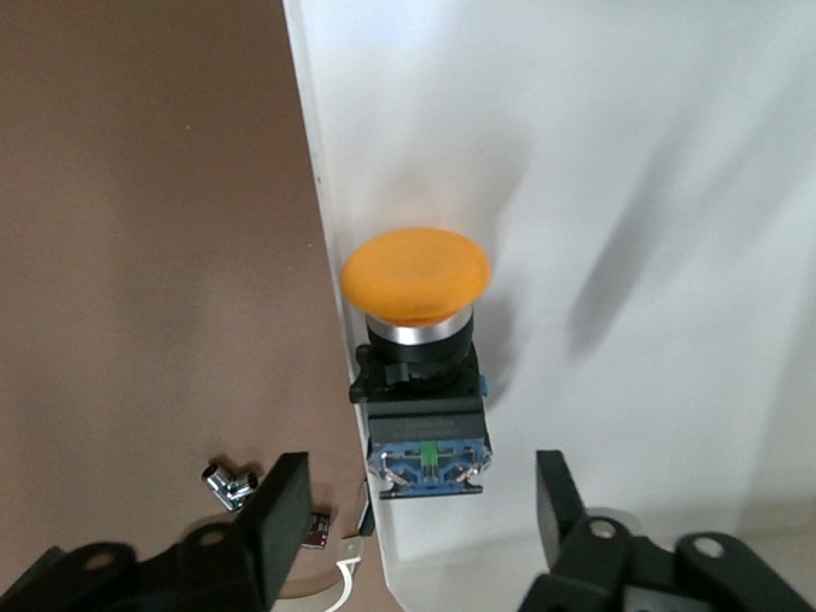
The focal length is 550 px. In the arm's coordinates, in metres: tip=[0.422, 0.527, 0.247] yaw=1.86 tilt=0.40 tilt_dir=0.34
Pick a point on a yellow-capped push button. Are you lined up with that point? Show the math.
Yellow-capped push button: at (408, 277)
Going straight down, the gripper lands at: (425, 319)
Error right in the image: about -0.006 m
Error up in the image: about 0.014 m
Image right, in the arm's axes = (cos(yaw), sin(yaw)) = (cos(1.86), sin(1.86)) = (-0.285, 0.958)
Image up, in the arm's axes = (-sin(yaw), cos(yaw)) = (-0.958, -0.285)
Move = error right * image right + error up * image up = -0.006 * (-0.285, 0.958) + 0.014 * (-0.958, -0.285) = (-0.012, -0.010) m
New position = tip + move = (0.422, 0.527) + (-0.012, -0.010) = (0.410, 0.517) m
Length of the move = sqrt((-0.012)^2 + (-0.010)^2) = 0.016 m
Lined up (within 0.02 m)? 0.016 < 0.02, so yes
